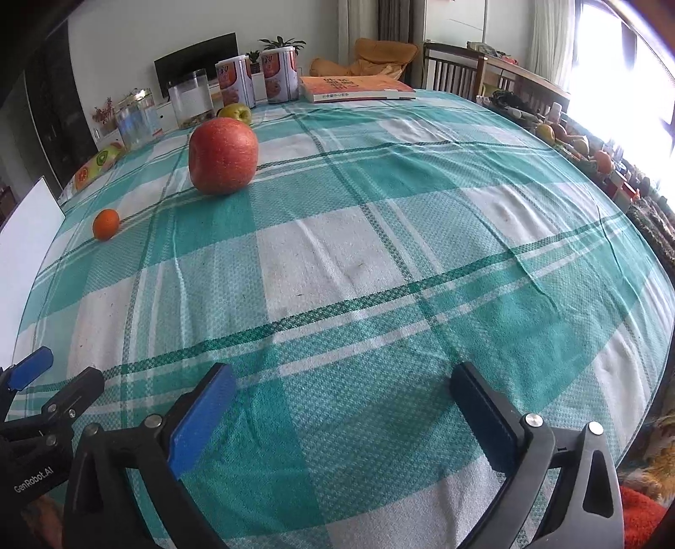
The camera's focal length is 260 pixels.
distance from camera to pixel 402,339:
0.122 m
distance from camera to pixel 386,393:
0.105 m
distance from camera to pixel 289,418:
0.099 m
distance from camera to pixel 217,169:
0.164 m
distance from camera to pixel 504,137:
0.303 m
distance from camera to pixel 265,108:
0.375 m
